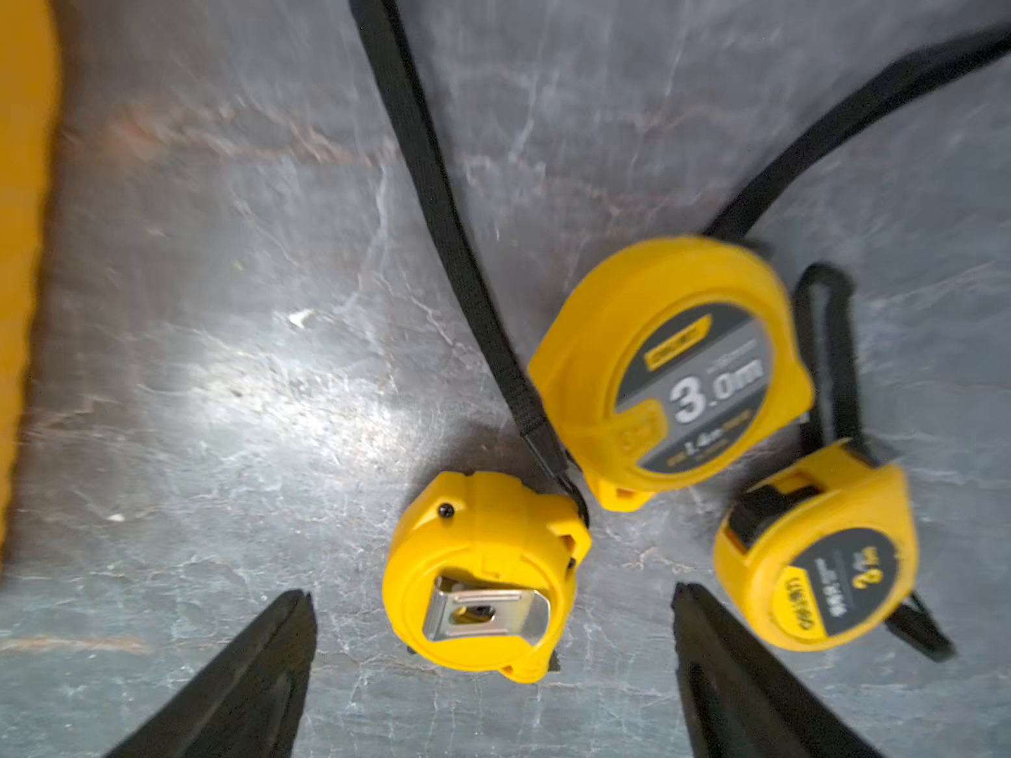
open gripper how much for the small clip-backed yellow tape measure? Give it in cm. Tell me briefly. It's about 5.6 centimeters across.
